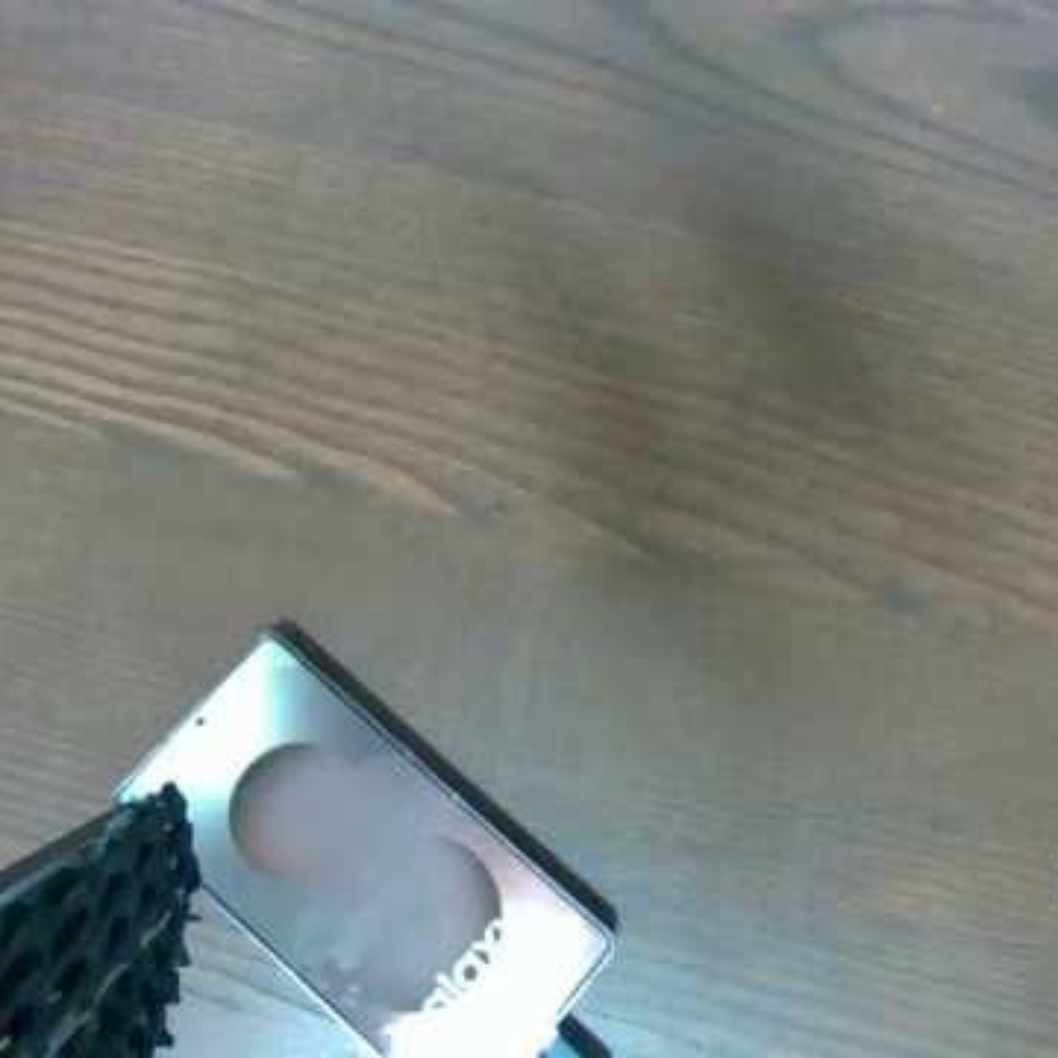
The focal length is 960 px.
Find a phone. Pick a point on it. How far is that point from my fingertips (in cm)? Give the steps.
Where the fingertips would meet: pixel (649, 868), depth ≈ 9.5 cm
Phone: pixel (377, 877), depth ≈ 31.9 cm
Ahead = object depth − fingertip depth = 31.9 − 9.5 = 22.4 cm
Right of the fingertips ≈ -9.3 cm
Down from the fingertips ≈ 8.3 cm
Straight-line distance = √(ahead² + right² + down²) = √(22.4² + (-9.3)² + 8.3²) = 25.6 cm
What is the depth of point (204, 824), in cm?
32.0
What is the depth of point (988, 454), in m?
0.38
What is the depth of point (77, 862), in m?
0.08
